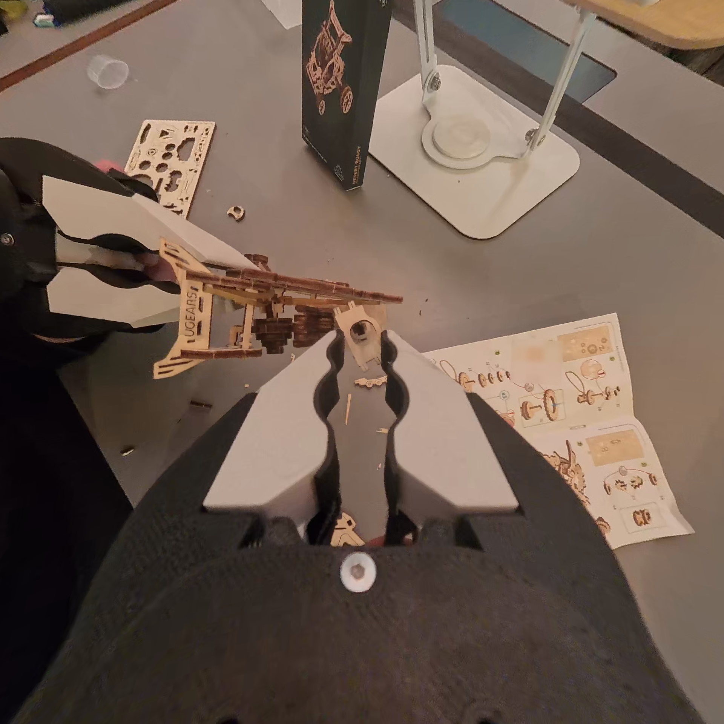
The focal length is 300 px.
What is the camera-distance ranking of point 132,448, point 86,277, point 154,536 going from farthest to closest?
point 132,448
point 86,277
point 154,536

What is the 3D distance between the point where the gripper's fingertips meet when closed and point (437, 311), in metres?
0.157

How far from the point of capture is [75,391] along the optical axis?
279 millimetres

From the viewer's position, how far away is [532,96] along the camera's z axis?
36.3 cm

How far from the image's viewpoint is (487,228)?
1.015ft

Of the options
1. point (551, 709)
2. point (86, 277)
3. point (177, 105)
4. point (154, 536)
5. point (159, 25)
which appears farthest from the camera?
point (159, 25)

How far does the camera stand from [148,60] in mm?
407

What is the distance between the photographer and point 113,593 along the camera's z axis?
5.0 centimetres

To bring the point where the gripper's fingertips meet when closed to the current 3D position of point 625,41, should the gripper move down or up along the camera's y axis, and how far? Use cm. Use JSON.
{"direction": "up", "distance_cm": 39.1}

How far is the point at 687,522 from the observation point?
229 millimetres

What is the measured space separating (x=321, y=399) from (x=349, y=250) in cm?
25.1

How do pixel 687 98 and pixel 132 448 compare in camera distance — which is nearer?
pixel 132 448

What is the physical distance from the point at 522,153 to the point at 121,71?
1.675 feet

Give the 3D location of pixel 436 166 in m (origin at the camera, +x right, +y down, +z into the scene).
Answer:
(0.081, -0.214, 0.334)

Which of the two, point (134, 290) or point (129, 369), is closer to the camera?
point (134, 290)

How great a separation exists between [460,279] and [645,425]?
0.647ft

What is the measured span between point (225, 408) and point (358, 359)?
0.569 feet

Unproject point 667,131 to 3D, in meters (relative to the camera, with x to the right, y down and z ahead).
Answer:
(0.341, -0.258, 0.339)

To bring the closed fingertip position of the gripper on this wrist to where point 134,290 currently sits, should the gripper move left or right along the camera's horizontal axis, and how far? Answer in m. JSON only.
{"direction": "left", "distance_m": 0.116}

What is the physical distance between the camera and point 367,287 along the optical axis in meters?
0.299

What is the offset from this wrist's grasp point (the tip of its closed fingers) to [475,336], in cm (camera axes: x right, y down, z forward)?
(10.4, -0.9, 12.7)

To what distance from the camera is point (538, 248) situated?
30.3 centimetres

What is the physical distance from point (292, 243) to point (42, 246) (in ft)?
0.642

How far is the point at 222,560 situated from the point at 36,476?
0.327m

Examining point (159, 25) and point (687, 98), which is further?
point (159, 25)

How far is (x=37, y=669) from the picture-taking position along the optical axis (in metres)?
0.210

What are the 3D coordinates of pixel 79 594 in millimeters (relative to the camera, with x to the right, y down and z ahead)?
(-218, 179, 235)
